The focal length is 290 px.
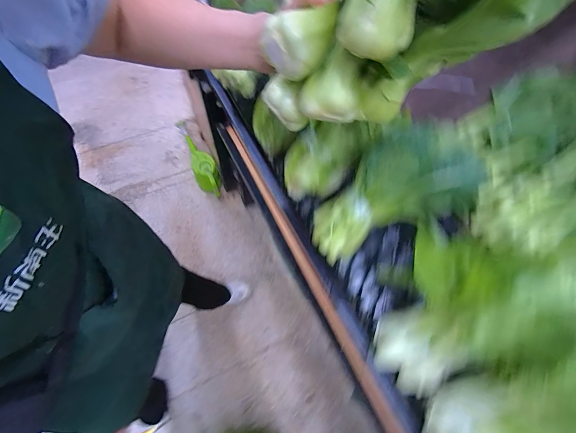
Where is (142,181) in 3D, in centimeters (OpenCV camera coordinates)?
(-79.3, -19.2, 157.8)

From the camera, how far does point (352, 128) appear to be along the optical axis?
0.45 m

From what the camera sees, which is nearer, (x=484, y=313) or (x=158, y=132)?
(x=484, y=313)

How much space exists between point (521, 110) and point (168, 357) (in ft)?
4.44

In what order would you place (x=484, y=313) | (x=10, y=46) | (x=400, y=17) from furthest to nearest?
(x=484, y=313)
(x=10, y=46)
(x=400, y=17)

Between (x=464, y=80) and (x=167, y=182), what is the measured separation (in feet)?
4.67

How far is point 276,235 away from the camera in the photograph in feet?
4.76

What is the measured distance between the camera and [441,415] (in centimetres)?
34.8

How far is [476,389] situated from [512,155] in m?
0.34

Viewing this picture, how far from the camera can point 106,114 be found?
176.5 centimetres

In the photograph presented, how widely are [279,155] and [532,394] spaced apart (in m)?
0.51

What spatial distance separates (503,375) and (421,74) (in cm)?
33.6

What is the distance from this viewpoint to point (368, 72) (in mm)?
262

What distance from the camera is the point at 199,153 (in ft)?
4.81

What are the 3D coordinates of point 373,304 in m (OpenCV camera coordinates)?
(0.145, 0.150, 0.492)

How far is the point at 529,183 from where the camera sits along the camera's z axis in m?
0.43

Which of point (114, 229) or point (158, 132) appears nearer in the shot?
point (114, 229)

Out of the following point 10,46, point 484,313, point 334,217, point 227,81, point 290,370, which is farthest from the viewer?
point 290,370

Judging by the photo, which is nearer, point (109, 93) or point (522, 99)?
point (522, 99)

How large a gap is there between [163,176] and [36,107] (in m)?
1.47

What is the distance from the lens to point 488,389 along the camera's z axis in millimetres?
326

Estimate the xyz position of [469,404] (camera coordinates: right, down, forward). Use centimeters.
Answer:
(20.9, 21.6, 33.4)

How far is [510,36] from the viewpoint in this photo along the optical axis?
232 millimetres
